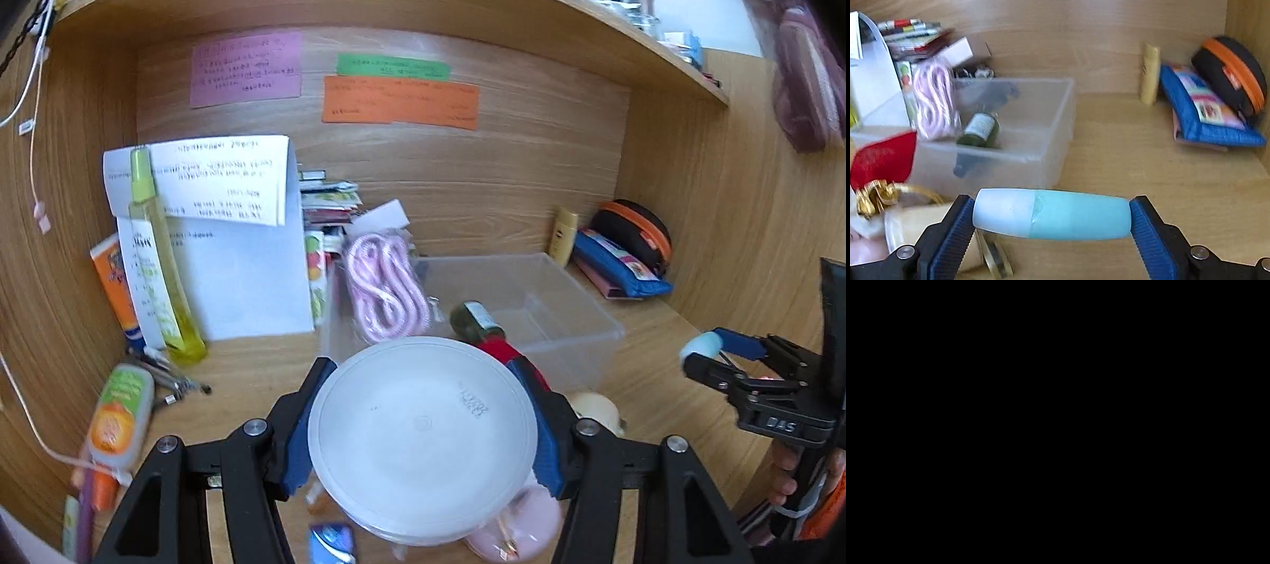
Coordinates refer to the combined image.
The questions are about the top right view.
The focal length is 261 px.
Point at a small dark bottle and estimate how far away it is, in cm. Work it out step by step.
Location: (981, 129)
Opposite edges: (966, 126), (995, 137)
Apparent span = √((995 - 966)² + (137 - 126)²) = 31 px
True span ≈ 3.7 cm
Depth = focal length · true span / apparent span = 261 · 3.7 / 31 = 31.2 cm
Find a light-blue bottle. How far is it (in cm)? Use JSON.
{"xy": [1053, 219], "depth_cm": 10.6}
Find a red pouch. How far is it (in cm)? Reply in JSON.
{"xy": [884, 158], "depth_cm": 18.7}
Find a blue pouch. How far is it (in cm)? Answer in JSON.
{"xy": [1203, 112], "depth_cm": 27.6}
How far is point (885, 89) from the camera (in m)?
0.37
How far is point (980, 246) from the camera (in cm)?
18.4
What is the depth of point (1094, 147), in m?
0.33
